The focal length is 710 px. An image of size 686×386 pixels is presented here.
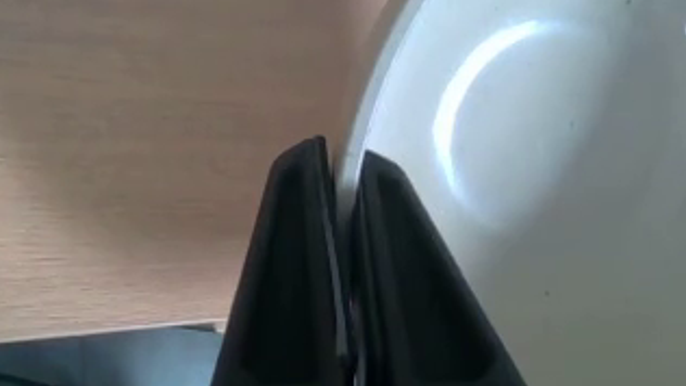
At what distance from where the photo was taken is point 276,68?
17.2cm

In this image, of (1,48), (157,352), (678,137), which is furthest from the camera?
(157,352)

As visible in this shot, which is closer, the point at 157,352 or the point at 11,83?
the point at 11,83

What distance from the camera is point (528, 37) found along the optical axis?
0.162m

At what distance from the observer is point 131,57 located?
146mm

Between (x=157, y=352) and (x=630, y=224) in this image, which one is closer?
(x=630, y=224)

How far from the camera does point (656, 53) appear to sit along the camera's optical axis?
0.566ft

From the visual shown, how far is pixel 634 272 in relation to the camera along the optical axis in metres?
0.181

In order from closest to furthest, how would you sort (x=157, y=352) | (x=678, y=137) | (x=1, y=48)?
1. (x=1, y=48)
2. (x=678, y=137)
3. (x=157, y=352)

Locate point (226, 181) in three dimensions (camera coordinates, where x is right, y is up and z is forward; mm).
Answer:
(-28, 3, 165)

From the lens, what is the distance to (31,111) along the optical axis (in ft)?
0.430

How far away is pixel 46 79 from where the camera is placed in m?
0.134

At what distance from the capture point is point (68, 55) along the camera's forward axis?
13.7 centimetres

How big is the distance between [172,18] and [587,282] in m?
0.118

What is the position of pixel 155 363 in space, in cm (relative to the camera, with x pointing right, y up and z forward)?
(-25.3, -22.8, 92.5)

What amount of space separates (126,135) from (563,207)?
106 mm

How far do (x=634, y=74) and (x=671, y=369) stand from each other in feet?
0.233

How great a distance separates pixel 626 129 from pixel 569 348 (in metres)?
0.055

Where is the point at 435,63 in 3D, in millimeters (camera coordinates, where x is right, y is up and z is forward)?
(19, 27, 150)

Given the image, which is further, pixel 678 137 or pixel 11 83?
pixel 678 137

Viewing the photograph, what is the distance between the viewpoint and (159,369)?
3.048 ft

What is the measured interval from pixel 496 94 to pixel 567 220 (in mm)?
39

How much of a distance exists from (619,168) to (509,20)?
0.166 ft
